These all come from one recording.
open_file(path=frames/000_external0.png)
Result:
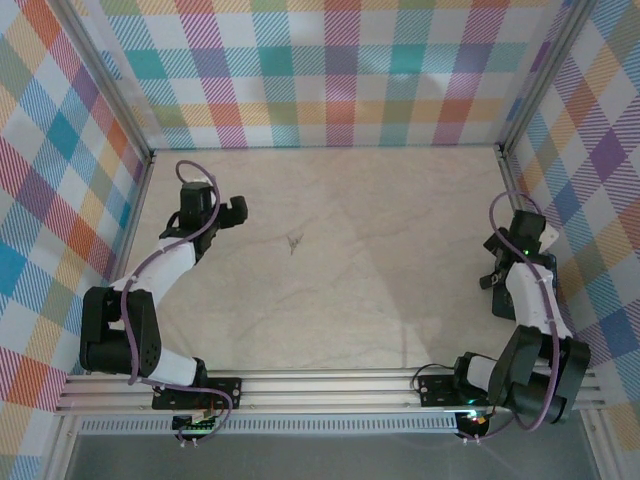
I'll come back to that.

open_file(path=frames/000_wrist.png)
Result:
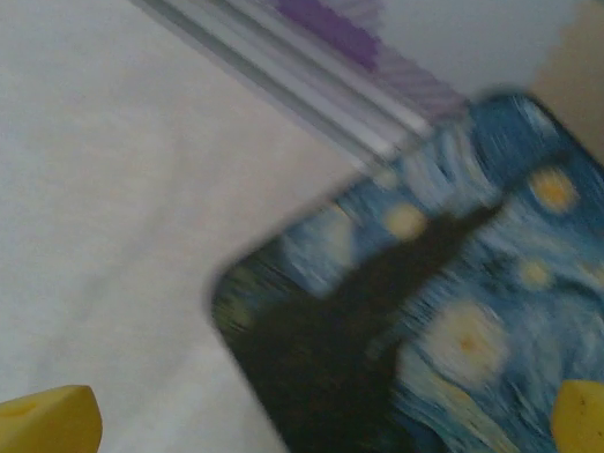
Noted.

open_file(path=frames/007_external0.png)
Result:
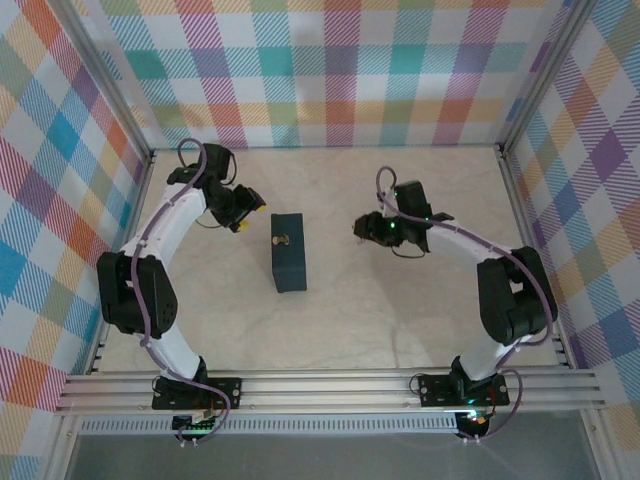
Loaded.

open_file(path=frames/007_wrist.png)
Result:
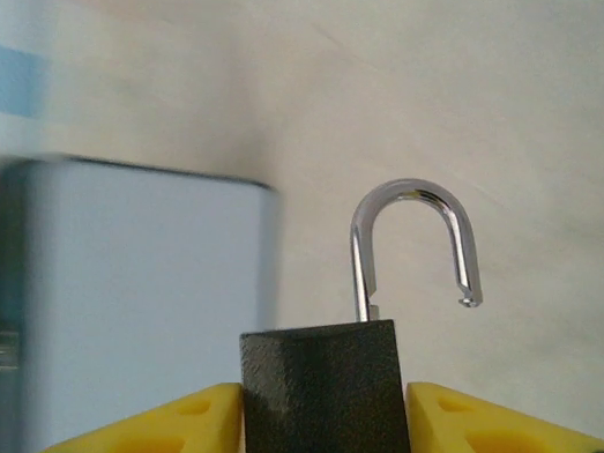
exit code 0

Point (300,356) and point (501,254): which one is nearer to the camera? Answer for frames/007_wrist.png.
point (300,356)
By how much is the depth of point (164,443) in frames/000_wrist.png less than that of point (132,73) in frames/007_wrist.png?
204mm
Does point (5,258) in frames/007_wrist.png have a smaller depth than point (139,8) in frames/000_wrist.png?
yes
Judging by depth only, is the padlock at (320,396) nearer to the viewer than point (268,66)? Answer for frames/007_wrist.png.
yes
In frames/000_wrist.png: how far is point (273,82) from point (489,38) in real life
110mm
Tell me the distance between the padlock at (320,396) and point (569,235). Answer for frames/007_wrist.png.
117mm
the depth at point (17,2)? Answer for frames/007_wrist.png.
630mm
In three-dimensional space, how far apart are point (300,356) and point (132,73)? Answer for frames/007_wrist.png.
383mm
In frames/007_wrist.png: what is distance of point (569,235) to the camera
154mm
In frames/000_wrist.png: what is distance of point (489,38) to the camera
207mm
